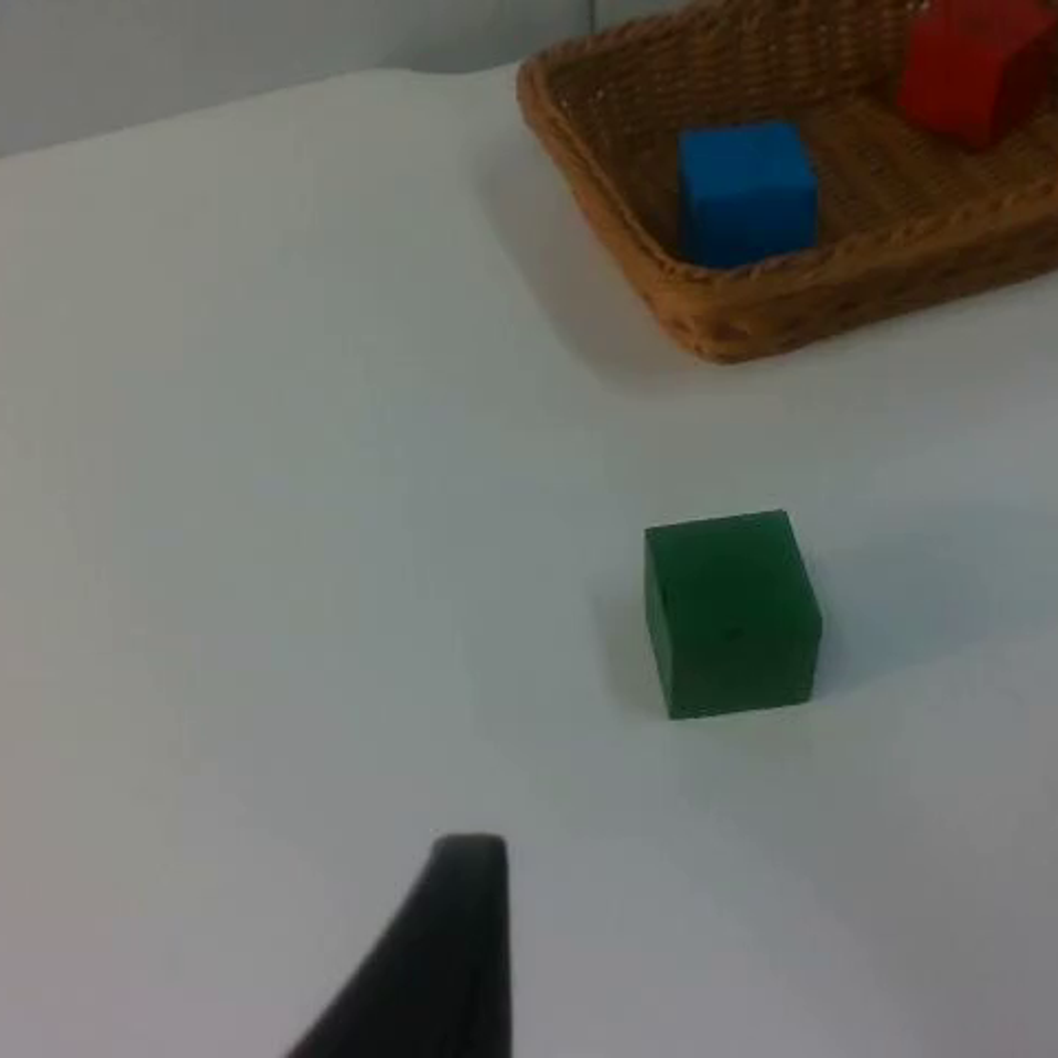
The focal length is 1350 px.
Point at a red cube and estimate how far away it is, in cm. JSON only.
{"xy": [979, 54], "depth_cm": 60.6}
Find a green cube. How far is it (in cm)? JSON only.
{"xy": [728, 596], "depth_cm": 43.5}
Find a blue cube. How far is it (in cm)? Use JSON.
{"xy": [748, 177], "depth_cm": 55.5}
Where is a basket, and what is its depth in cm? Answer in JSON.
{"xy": [929, 221], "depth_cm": 53.0}
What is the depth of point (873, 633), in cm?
48.2
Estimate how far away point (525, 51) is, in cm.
76.8
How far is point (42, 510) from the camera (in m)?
0.542
